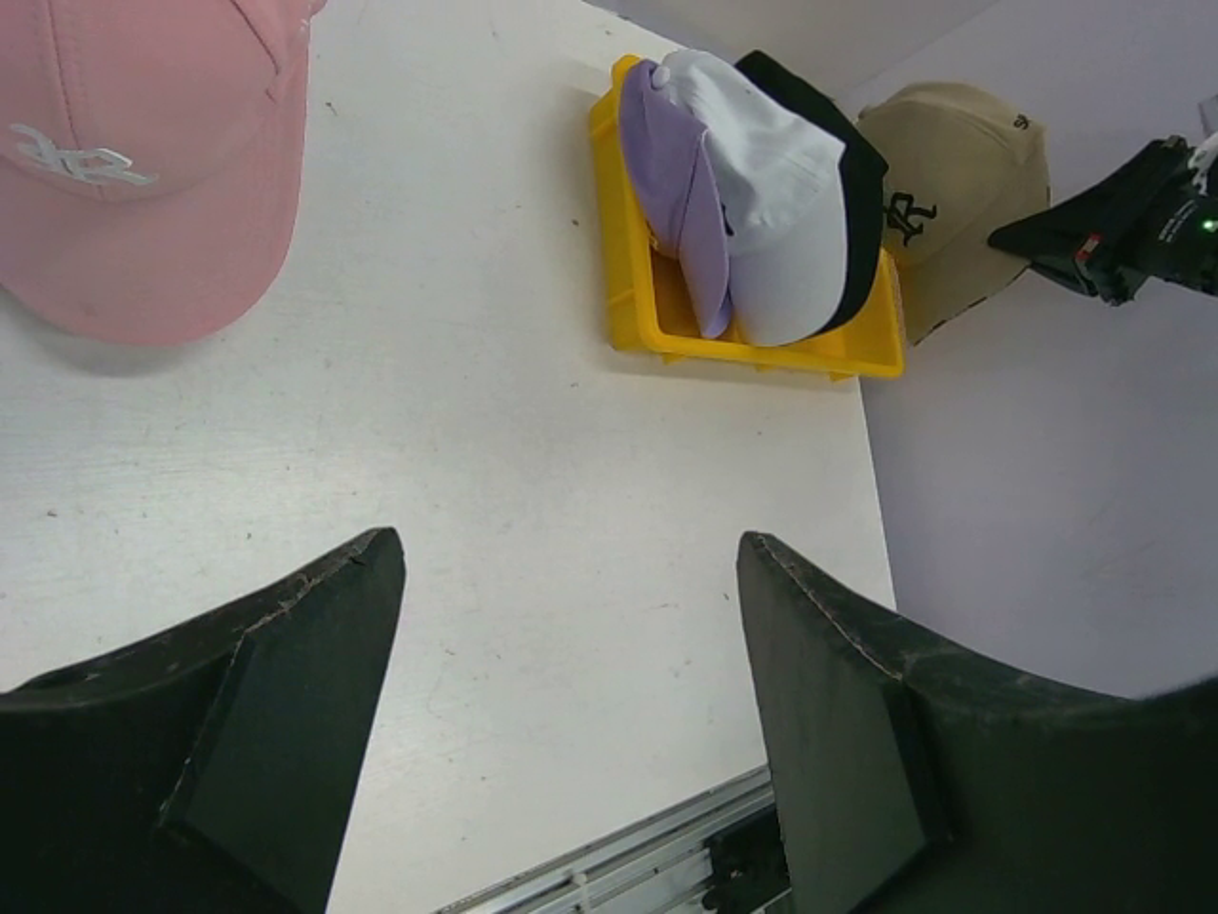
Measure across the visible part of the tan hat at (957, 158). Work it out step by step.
Physical span ≈ 18.9 cm
Edge pixels: (941, 82), (987, 297)
Apparent span = √((987 - 941)² + (297 - 82)²) = 220 px
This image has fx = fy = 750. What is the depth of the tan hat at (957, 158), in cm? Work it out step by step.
Depth = focal length · physical span / apparent span = 750 · 18.9 / 220 = 64.4 cm
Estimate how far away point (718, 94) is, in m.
0.537
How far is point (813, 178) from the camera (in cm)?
53.9
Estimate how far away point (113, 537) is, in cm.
38.9
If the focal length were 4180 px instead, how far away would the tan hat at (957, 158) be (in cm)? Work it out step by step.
Depth = focal length · physical span / apparent span = 4180 · 18.9 / 220 = 359.1 cm
